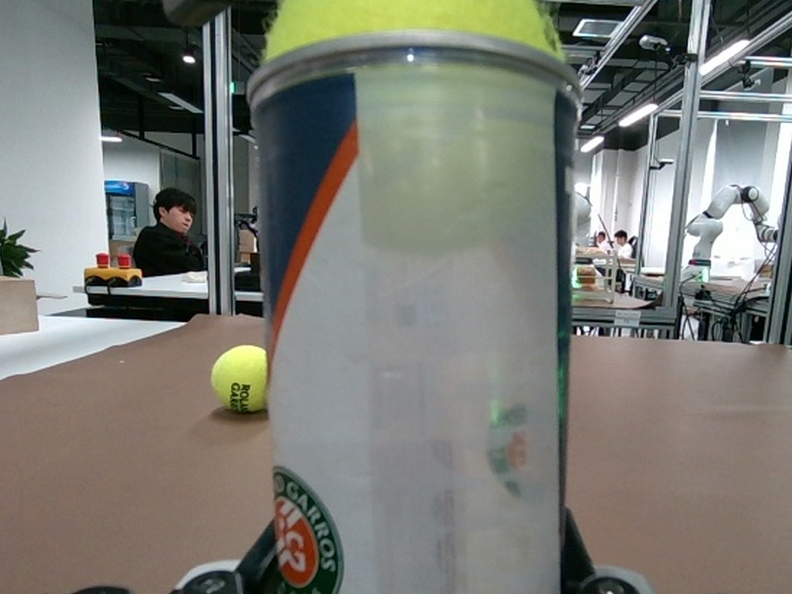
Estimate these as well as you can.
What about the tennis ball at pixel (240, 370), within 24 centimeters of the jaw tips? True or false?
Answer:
False.
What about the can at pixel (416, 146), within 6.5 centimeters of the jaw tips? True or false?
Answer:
False.
